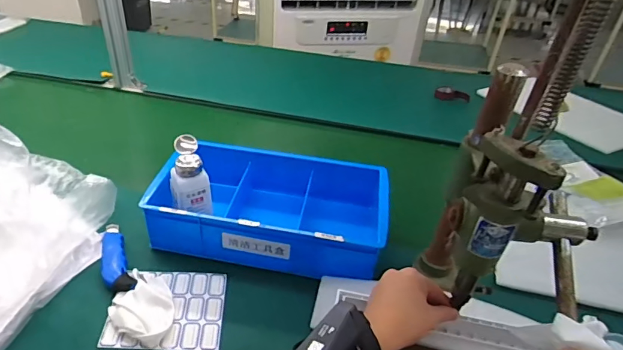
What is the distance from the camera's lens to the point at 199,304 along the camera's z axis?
0.577m

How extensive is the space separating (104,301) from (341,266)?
0.331 m

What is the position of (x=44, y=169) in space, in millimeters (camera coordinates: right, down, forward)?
(-467, -10, 725)

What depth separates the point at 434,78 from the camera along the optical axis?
53.06 inches

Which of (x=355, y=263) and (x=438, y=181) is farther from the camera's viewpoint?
(x=438, y=181)

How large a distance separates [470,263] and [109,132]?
967 mm

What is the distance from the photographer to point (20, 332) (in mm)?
505

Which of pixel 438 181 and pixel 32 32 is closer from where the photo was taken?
pixel 438 181

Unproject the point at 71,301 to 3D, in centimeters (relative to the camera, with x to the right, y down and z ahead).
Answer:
(-32.8, 17.3, 55.6)

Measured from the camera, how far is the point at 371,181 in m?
0.719

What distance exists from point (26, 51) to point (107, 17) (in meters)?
0.397

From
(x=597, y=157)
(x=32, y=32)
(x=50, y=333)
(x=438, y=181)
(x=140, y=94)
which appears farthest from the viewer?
(x=32, y=32)

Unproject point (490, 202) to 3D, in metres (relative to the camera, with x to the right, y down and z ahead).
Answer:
(0.166, 0.028, 0.436)

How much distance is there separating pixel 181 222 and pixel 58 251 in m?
0.193

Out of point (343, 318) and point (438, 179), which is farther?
point (438, 179)

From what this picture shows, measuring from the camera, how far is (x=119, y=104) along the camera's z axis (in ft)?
3.617

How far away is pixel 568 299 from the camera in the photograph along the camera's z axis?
1.440 ft

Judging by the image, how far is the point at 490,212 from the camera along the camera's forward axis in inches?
17.18

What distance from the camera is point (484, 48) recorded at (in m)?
2.508

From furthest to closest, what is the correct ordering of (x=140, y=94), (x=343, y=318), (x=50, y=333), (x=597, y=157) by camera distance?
(x=140, y=94) > (x=597, y=157) > (x=50, y=333) > (x=343, y=318)

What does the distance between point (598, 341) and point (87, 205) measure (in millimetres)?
636

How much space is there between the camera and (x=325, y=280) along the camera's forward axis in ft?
1.998

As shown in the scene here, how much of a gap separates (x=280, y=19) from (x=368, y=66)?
1.190 feet
